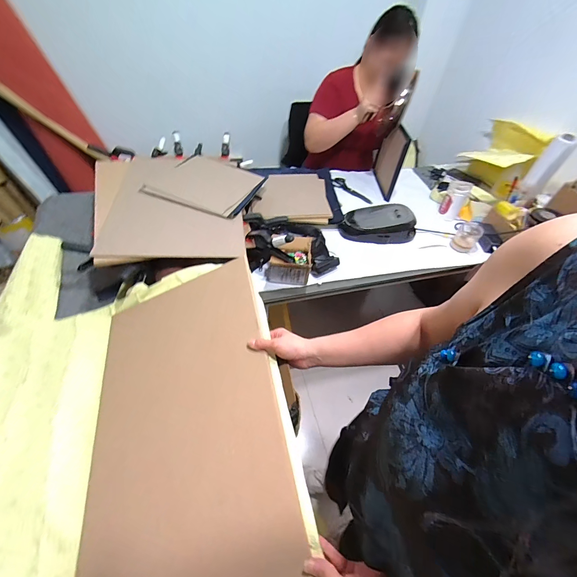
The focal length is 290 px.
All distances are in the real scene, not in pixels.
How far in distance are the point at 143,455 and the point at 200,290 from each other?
374 mm

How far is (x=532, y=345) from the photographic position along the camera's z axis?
20.8 cm

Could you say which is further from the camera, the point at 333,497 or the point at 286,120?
the point at 286,120

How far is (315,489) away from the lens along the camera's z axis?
114.7cm

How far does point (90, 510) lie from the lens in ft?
1.671

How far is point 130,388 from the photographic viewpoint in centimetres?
65.5

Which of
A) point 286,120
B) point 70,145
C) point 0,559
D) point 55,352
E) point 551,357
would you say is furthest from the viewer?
point 286,120

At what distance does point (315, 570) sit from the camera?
385 millimetres

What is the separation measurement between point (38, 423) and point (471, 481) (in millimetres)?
832

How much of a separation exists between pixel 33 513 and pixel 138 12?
6.407ft

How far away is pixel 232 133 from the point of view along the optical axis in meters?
2.018

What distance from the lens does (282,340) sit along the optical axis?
57.1 centimetres

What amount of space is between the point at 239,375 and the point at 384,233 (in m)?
0.796

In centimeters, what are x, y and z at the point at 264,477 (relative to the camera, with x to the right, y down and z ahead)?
(-4.1, 32.3, 49.7)

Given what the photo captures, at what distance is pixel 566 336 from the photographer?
194 mm

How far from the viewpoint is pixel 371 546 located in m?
0.348

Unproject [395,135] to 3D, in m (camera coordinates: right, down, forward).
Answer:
(0.436, -0.626, 1.189)

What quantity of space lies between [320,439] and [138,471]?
996mm

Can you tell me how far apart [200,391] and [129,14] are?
5.995 ft

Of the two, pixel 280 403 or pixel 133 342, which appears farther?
pixel 133 342

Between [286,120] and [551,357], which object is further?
[286,120]

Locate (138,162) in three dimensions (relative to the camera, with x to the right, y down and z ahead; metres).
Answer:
(-0.568, -0.479, 1.107)

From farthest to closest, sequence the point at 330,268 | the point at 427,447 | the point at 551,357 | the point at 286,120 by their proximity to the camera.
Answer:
the point at 286,120, the point at 330,268, the point at 427,447, the point at 551,357
